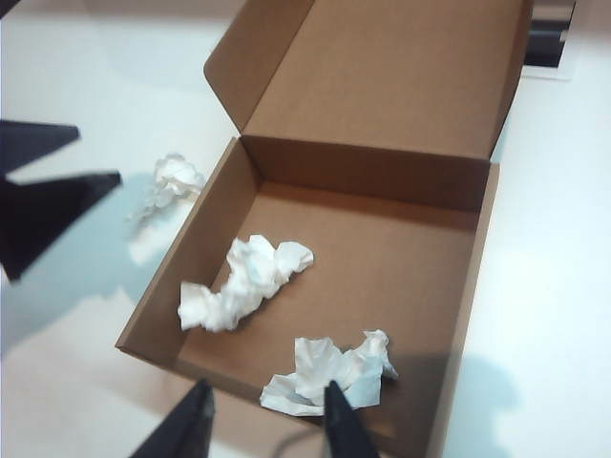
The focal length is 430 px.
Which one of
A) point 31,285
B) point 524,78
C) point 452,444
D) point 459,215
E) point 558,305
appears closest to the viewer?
point 452,444

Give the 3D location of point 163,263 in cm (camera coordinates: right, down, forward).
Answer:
(-10.4, 2.6, 30.6)

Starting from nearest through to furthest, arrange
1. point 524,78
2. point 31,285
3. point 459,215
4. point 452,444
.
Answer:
point 452,444
point 459,215
point 524,78
point 31,285

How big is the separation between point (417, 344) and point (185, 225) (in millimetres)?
184

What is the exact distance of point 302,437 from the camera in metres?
0.280

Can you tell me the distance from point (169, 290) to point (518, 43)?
0.973 feet

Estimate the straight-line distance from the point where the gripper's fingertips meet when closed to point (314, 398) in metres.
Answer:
0.153

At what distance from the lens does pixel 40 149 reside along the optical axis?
30.0 cm

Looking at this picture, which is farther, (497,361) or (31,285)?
(31,285)

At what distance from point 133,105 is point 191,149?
0.132 m

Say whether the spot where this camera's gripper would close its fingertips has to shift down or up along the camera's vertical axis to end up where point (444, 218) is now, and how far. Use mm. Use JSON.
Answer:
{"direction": "up", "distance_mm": 44}

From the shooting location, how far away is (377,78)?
0.345 m

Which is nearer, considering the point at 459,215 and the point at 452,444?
the point at 452,444

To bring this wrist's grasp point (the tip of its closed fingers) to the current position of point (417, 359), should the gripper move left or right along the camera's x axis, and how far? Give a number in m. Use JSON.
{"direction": "right", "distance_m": 0.078}

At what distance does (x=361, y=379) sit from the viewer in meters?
0.241

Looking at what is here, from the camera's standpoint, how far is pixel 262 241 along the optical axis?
0.338m

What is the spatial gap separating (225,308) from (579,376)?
0.224m

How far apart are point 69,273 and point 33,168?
18.3cm

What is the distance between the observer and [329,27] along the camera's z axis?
1.304 feet

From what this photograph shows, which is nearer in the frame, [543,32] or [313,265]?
[313,265]

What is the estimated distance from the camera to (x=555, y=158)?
33.1cm

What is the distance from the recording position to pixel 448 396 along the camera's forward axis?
0.212 meters

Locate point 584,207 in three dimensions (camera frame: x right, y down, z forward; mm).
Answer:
(192, -14, 306)

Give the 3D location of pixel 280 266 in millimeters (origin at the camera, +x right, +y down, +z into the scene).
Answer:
(-23, 29, 327)

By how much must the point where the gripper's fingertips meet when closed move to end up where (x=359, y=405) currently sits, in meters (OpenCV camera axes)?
(0.035, 0.058, 0.139)

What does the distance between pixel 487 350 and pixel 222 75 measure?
26.9 centimetres

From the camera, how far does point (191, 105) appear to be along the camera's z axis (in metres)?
0.494
